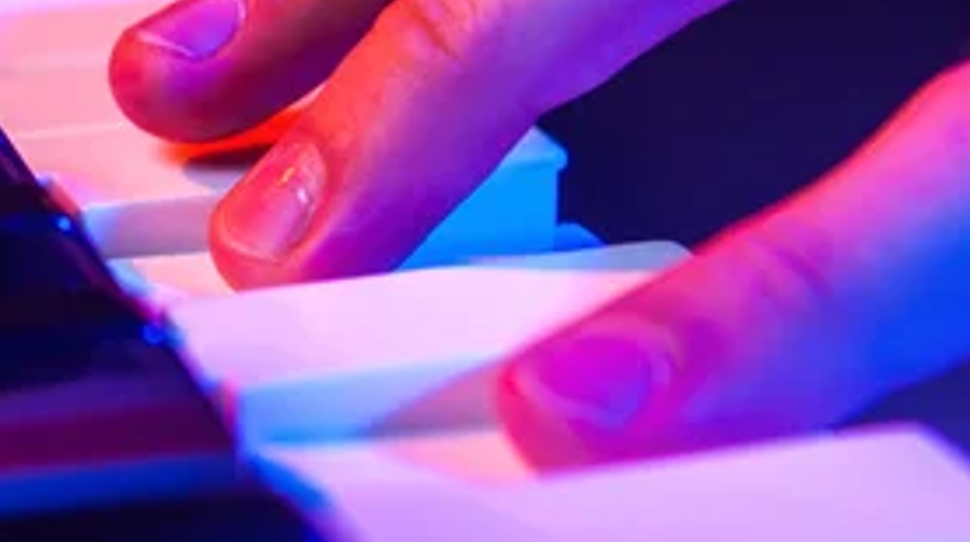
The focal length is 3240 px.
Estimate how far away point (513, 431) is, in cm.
24.5
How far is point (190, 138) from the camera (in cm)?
29.9
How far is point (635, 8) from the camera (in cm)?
29.1
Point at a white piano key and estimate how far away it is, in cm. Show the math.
Location: (197, 176)
Opposite edges: (22, 155), (555, 211)
Span in the image = √((555 − 22)² + (211 − 155)²) = 536 px
Actual span ≈ 4.8 cm
Distance = focal length × actual span ÷ span in the image = 3240 × 4.8 ÷ 536 = 29.0 cm
